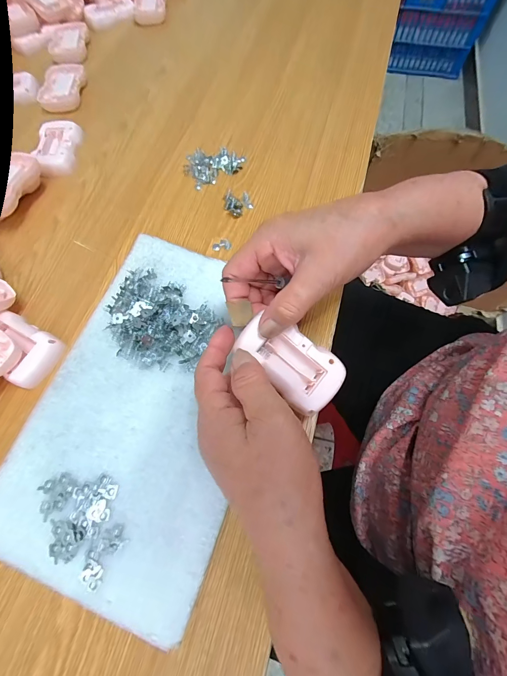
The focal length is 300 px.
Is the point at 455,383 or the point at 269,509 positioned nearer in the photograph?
the point at 269,509

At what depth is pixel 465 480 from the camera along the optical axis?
0.20 metres

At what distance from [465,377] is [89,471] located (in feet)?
1.06

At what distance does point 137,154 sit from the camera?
402 millimetres

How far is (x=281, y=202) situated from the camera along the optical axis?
0.36 m

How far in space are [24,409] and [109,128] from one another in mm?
392

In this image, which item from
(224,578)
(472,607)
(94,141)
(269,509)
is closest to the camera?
(269,509)

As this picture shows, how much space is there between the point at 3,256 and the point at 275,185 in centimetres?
32.4

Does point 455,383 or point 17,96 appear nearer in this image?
point 455,383

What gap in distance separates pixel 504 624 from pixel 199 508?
0.619ft

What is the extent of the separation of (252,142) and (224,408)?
1.208ft

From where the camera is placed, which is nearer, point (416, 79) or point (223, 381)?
point (223, 381)

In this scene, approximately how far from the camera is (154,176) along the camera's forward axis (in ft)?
1.25

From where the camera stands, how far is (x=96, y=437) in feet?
0.83

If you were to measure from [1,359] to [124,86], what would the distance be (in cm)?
44.9

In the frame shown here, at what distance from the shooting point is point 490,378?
0.698 ft

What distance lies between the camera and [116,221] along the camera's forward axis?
1.156 feet

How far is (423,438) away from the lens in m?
0.27

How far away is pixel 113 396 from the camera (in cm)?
26.4

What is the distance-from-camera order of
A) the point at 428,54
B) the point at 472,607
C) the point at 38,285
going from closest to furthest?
the point at 472,607 → the point at 38,285 → the point at 428,54

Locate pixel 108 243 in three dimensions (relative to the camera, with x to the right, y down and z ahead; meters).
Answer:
(-0.166, -0.108, 0.340)

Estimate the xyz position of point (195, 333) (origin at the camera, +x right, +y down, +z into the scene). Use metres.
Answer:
(-0.054, -0.004, 0.274)

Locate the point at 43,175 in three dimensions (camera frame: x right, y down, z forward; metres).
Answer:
(-0.270, -0.209, 0.381)
